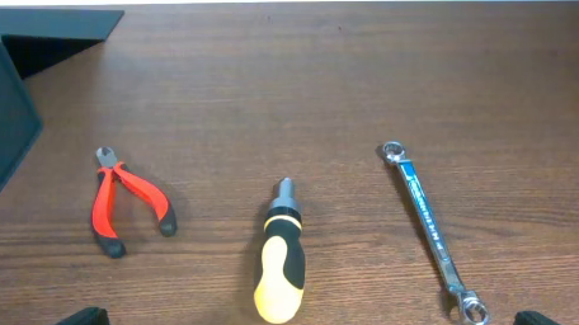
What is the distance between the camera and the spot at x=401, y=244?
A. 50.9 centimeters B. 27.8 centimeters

B

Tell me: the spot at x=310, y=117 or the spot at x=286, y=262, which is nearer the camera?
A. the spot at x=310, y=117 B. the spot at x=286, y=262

B

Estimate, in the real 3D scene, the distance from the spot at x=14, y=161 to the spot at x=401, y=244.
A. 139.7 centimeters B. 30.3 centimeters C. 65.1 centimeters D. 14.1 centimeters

B

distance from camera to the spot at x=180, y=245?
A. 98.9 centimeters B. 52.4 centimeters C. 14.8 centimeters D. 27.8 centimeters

D

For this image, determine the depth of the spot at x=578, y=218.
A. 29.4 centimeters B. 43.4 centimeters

A

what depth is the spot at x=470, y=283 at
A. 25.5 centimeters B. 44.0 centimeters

A

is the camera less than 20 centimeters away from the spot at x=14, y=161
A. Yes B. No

B

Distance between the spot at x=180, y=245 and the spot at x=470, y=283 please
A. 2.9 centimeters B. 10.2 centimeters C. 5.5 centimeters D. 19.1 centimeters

D

